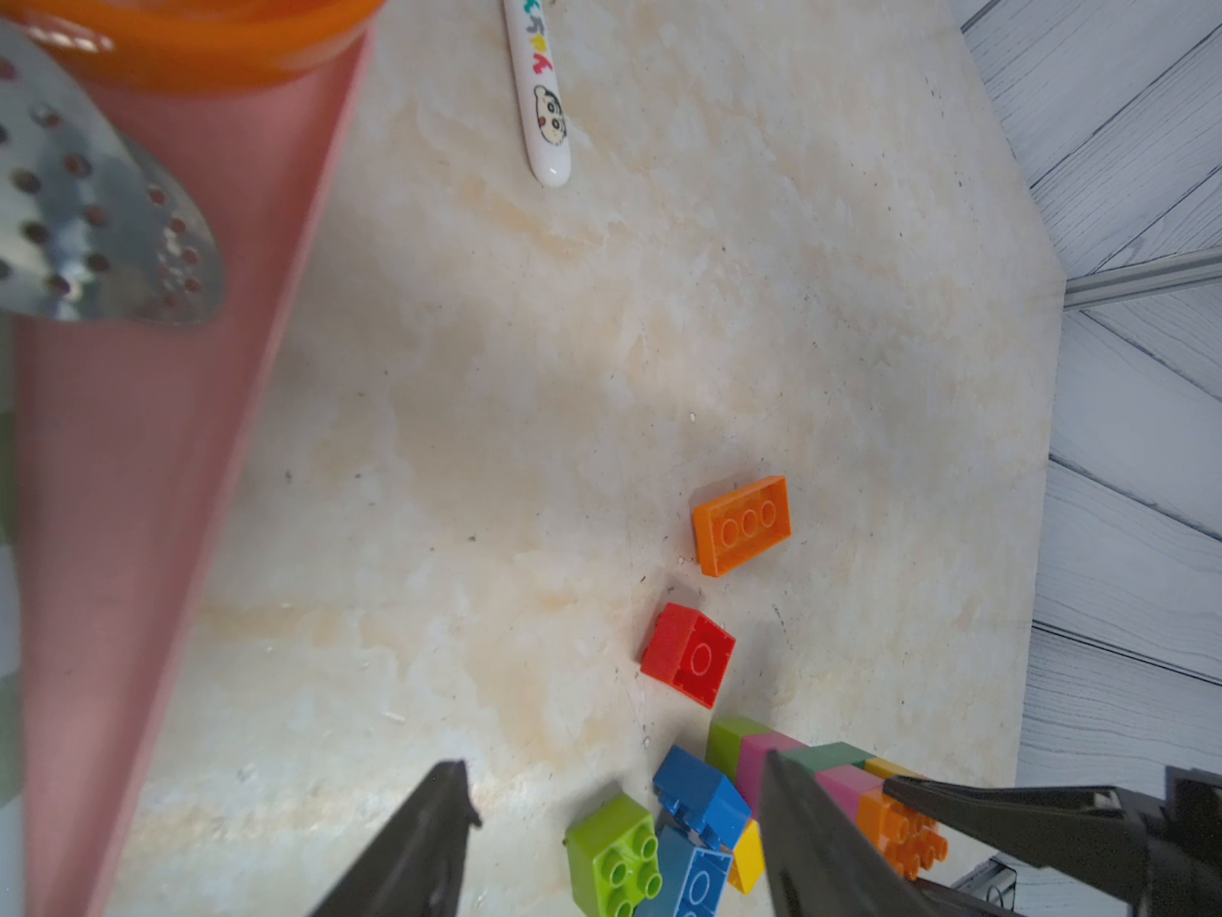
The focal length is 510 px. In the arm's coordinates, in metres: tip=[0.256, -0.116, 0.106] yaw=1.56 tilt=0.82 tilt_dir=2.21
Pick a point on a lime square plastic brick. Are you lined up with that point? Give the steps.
Lime square plastic brick: pixel (613, 842)
Spot straight below the gripper: (417, 648)
Error right in the image ≈ 0.069 m
Error up in the image ≈ -0.080 m
Image right, in the arm's axes = (cos(yaw), sin(yaw)) = (cos(1.56), sin(1.56)) = (0.011, 1.000)
Image up, in the arm's axes = (-sin(yaw), cos(yaw)) = (-1.000, 0.011)
Move = error right * image right + error up * image up = 0.069 * (0.011, 1.000) + (-0.080) * (-1.000, 0.011) = (0.081, 0.068) m
New position = tip + move = (0.256, -0.116) + (0.081, 0.068) = (0.337, -0.048) m
Distance to move = sqrt(0.081^2 + 0.068^2) = 0.106 m
Lined up (within 0.02 m)? 0.106 >= 0.02, so no
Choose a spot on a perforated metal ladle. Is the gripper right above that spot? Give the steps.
Perforated metal ladle: pixel (13, 202)
Spot straight below the gripper: (417, 648)
Error right in the image ≈ -0.078 m
Error up in the image ≈ 0.088 m
Image right, in the arm's axes = (cos(yaw), sin(yaw)) = (cos(1.56), sin(1.56)) = (0.011, 1.000)
Image up, in the arm's axes = (-sin(yaw), cos(yaw)) = (-1.000, 0.011)
Move = error right * image right + error up * image up = -0.078 * (0.011, 1.000) + 0.088 * (-1.000, 0.011) = (-0.089, -0.077) m
New position = tip + move = (0.256, -0.116) + (-0.089, -0.077) = (0.167, -0.193) m
Distance to move = sqrt((-0.089)^2 + (-0.077)^2) = 0.118 m
Lined up (within 0.02 m)? 0.118 >= 0.02, so no
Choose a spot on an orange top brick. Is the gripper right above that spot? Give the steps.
Orange top brick: pixel (741, 523)
Spot straight below the gripper: (417, 648)
Error right in the image ≈ 0.151 m
Error up in the image ≈ 0.031 m
Image right, in the arm's axes = (cos(yaw), sin(yaw)) = (cos(1.56), sin(1.56)) = (0.011, 1.000)
Image up, in the arm's axes = (-sin(yaw), cos(yaw)) = (-1.000, 0.011)
Move = error right * image right + error up * image up = 0.151 * (0.011, 1.000) + 0.031 * (-1.000, 0.011) = (-0.029, 0.151) m
New position = tip + move = (0.256, -0.116) + (-0.029, 0.151) = (0.227, 0.035) m
Distance to move = sqrt((-0.029)^2 + 0.151^2) = 0.154 m
Lined up (within 0.02 m)? 0.154 >= 0.02, so no
